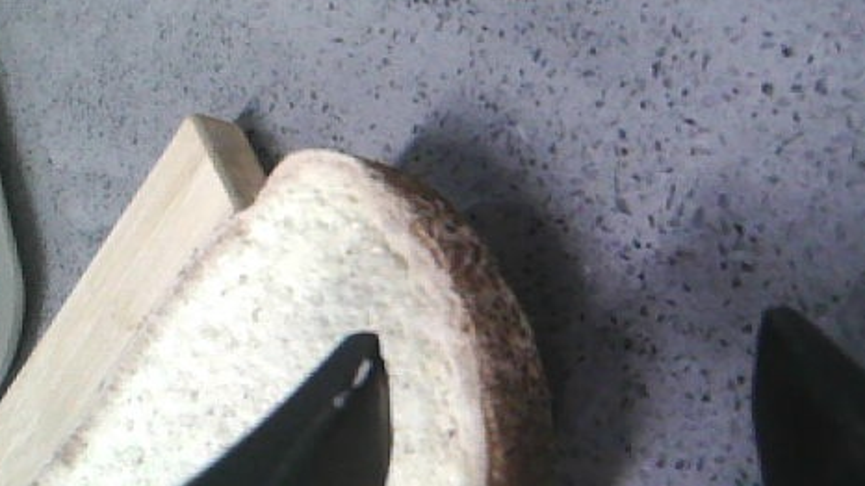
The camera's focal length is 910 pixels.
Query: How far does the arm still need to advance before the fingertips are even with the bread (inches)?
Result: Looks like 2.4 inches.
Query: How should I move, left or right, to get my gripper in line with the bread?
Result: Left, no doubt.
